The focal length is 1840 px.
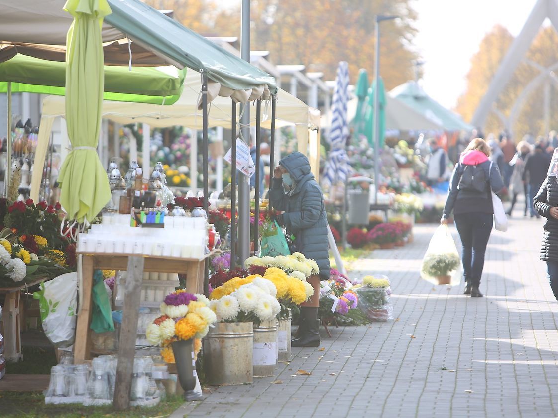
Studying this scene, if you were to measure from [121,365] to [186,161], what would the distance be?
94.6 feet

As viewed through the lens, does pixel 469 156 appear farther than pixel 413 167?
No

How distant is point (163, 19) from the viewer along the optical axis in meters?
16.2

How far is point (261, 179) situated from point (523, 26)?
146 ft

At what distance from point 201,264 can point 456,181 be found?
31.6 feet

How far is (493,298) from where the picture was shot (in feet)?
75.0

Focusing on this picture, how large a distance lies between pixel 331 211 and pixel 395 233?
158 cm

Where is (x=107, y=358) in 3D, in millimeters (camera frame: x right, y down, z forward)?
(-1135, 993, 12210)

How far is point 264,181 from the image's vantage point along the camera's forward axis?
35536 mm

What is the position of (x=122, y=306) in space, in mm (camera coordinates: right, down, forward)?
(-1112, 698, 13106)

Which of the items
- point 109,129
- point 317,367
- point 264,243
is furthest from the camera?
point 109,129

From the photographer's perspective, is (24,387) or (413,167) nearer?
(24,387)

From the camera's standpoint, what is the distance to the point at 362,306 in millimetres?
19750

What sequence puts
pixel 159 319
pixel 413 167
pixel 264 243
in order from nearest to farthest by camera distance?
pixel 159 319 → pixel 264 243 → pixel 413 167

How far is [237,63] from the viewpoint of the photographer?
16.9m

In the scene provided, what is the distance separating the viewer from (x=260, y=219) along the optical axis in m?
18.4

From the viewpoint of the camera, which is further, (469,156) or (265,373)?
(469,156)

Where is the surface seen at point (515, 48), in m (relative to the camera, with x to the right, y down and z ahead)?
(9.53, -6.46, 74.15)

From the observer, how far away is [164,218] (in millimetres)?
13074

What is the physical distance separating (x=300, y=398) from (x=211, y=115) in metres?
11.8

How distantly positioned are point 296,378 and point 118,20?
10.7ft

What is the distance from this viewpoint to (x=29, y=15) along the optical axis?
47.6 feet

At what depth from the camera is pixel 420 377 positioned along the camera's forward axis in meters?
14.1
